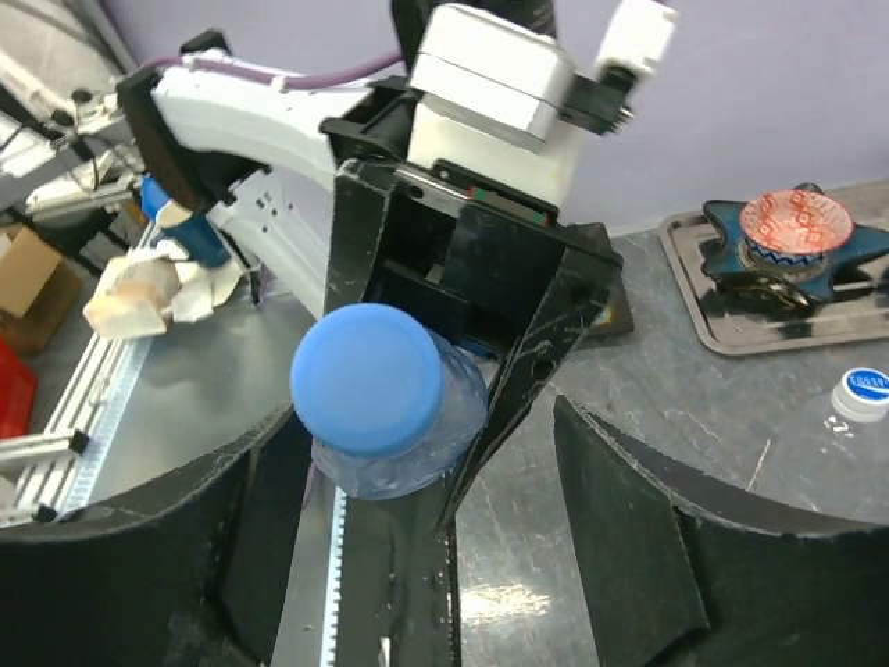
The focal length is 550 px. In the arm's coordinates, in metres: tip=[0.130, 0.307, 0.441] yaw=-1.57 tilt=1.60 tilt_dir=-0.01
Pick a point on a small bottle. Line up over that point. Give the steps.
Small bottle: at (391, 399)
Where the gripper would land: (434, 410)
Gap right in the image ≈ -0.001 m
Gap up in the image ≈ -0.021 m (measured parallel to the ground, though from here the point appears above the landing spot)
Image right, in the arm's axes = (cos(yaw), sin(yaw)) = (cos(-1.57), sin(-1.57)) = (0.001, -1.000)
Image up, in the arm's axes = (-sin(yaw), cos(yaw)) = (1.000, 0.001)
Move = gap right · image right + gap up · image up = -0.001 · (0.001, -1.000) + (-0.021) · (1.000, 0.001) = (-0.021, 0.001) m
New position = tip + move = (0.130, 0.307) + (-0.021, 0.001) = (0.109, 0.308) m
Distance to move = √((-0.021)² + 0.001²) = 0.021 m
Lined up to begin with (within 0.02 m)? 0.021 ≥ 0.02, so no
